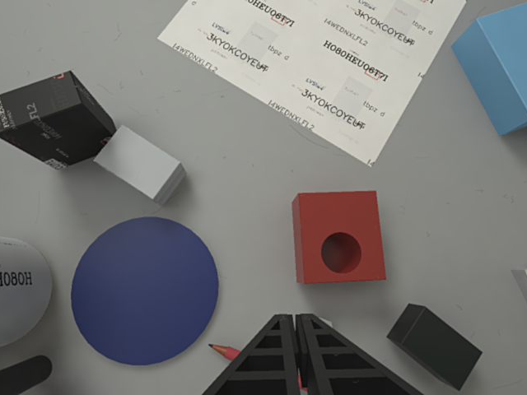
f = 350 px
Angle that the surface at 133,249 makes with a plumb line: 90 deg
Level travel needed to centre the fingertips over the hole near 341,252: 6 cm
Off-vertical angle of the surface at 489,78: 0 deg
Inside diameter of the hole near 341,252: 3 cm
